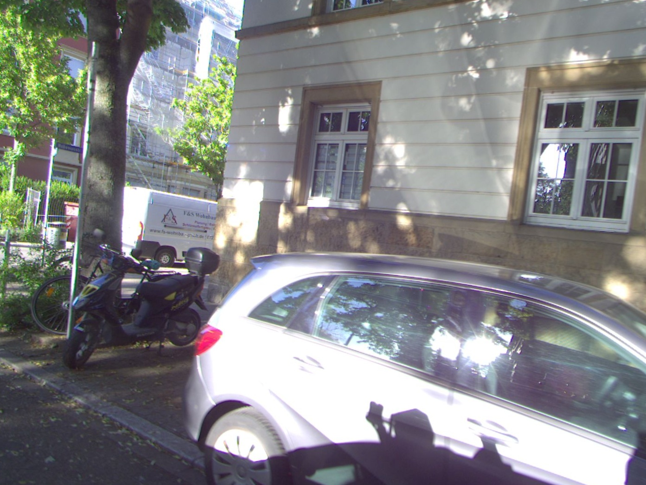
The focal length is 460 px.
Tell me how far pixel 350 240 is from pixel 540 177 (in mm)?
2936

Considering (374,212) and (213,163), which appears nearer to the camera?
(374,212)

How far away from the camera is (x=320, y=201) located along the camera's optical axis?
8072mm

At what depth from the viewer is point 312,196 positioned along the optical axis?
27.3 feet

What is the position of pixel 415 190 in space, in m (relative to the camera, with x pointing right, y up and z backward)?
(1.40, 0.75, -6.78)

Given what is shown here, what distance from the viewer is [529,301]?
1.95 m

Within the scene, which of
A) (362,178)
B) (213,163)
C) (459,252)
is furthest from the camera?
(213,163)

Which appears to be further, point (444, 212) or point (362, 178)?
point (362, 178)

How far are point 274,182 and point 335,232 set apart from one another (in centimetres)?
168

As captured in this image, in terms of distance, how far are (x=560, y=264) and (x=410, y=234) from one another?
2.11 m

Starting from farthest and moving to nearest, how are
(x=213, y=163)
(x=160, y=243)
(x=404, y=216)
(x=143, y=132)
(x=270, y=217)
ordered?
(x=143, y=132), (x=213, y=163), (x=160, y=243), (x=270, y=217), (x=404, y=216)

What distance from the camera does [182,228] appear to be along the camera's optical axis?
16.1 meters

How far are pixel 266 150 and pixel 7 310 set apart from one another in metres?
4.56

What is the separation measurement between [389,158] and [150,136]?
29276mm

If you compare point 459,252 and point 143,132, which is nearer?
point 459,252

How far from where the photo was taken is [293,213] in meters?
8.05

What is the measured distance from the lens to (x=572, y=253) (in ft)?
17.6

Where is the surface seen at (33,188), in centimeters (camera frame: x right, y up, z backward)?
(-1425, 254, -2429)

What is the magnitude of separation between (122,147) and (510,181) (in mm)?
5226

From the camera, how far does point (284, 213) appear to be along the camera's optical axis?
8172mm

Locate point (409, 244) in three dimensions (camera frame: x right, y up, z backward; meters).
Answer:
(1.29, -0.02, -6.71)

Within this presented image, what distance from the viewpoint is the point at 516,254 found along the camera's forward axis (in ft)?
19.0

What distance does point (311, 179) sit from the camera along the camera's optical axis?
27.1 feet
